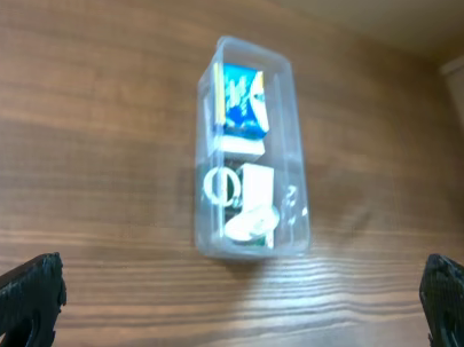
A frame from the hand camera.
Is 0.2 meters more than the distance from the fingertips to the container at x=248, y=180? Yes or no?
no

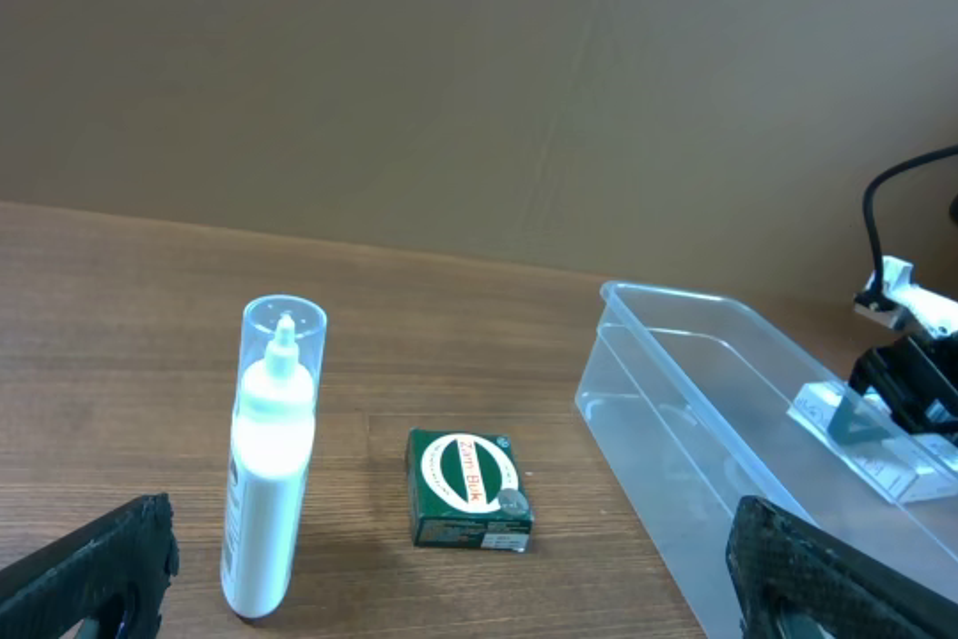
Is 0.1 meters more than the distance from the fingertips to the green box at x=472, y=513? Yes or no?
no

